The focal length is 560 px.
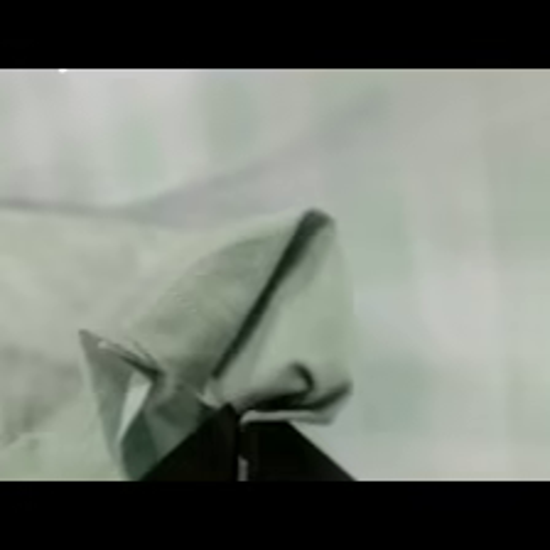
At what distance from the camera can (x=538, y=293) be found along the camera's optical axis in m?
0.263

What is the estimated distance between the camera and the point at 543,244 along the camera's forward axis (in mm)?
257

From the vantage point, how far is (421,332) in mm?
297

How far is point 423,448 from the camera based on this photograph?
0.307 m

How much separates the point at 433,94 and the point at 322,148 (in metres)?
0.063

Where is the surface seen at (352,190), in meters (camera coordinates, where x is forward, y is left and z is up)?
(0.305, -0.061, 0.062)

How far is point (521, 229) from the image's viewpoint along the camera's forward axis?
26.0 cm

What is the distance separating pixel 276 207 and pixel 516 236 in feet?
0.421

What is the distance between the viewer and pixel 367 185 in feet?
0.980

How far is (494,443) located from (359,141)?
0.169 m

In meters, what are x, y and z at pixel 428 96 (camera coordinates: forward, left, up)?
(0.268, -0.090, 0.099)

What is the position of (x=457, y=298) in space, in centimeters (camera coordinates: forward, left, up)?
(28.3, -11.0, 0.4)

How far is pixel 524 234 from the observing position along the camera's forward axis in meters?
0.260

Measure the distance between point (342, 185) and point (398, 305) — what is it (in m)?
0.072

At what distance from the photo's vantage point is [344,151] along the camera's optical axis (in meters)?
0.300

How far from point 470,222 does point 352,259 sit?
0.065m

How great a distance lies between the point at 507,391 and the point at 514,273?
5.9 centimetres

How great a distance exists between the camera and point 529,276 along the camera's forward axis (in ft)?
0.864
